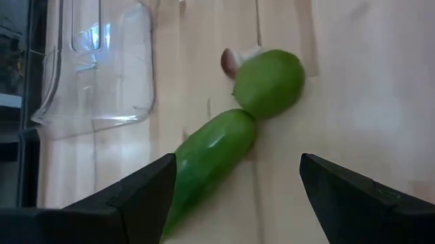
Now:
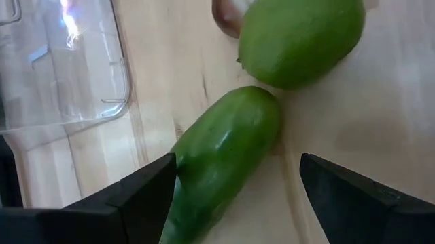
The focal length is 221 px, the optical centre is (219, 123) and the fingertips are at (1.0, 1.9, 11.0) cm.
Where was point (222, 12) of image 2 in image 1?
[227, 64]
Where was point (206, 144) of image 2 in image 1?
[204, 144]
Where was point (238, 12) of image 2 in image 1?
[236, 66]
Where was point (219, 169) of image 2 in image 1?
[209, 162]
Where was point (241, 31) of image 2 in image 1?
[236, 76]
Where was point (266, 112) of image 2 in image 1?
[245, 128]
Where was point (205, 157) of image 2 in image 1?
[202, 152]
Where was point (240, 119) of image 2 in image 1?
[228, 130]
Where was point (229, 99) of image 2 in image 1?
[224, 115]
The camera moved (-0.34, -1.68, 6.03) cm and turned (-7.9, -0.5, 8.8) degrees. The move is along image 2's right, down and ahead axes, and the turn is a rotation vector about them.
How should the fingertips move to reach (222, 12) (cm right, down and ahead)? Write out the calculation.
Same point in image 1: (227, 64)
Lens distortion: small
Corrected for the turn = (227, 64) rotated by (7.9, 0.5, -8.8) degrees = (217, 29)
Disparity in y = 29 − 12 = 17 px
Pixels from centre = 29 − 123 = -94 px
Depth = (focal length × move down − pixels from centre × move ahead) ÷ disparity = (221 × (-1.68) − (-94) × 6.03) ÷ 17 = (-371.28 − (-566.82)) ÷ 17 = 195.54 ÷ 17 = 11.5 cm
Right of the camera = (x − centre x) × depth ÷ focal length = (222 − 219) × 11.5 ÷ 221 = 0.2 cm
Down from the camera = (y − centre y) × depth ÷ focal length = (12 − 123) × 11.5 ÷ 221 = -5.8 cm
Offset = (right, down, depth) − fingertips = (0.2, -5.8, 11.5) − (1.0, 1.9, 11.0) = (-0.8, -7.7, 0.5) cm
Would the fingertips close on that exact spot? no
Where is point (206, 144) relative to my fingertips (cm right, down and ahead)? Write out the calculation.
Same point in image 1: (204, 144)
Lens distortion: small
Corrected for the turn = (204, 144) rotated by (7.9, 0.5, -8.8) degrees = (207, 115)
Disparity in y = 115 − 144 = -29 px
Pixels from centre = 115 − 123 = -8 px
Depth = (focal length × move down − pixels from centre × move ahead) ÷ disparity = (221 × (-1.68) − (-8) × 6.03) ÷ (-29) = (-371.28 − (-48.24)) ÷ (-29) = -323.04 ÷ (-29) = 11.1 cm
Right of the camera = (x − centre x) × depth ÷ focal length = (206 − 219) × 11.1 ÷ 221 = -0.7 cm
Down from the camera = (y − centre y) × depth ÷ focal length = (144 − 123) × 11.1 ÷ 221 = 1.1 cm
Offset = (right, down, depth) − fingertips = (-0.7, 1.1, 11.1) − (1.0, 1.9, 11.0) = (-1.7, -0.8, 0.1) cm
Would the fingertips close on that exact spot? yes
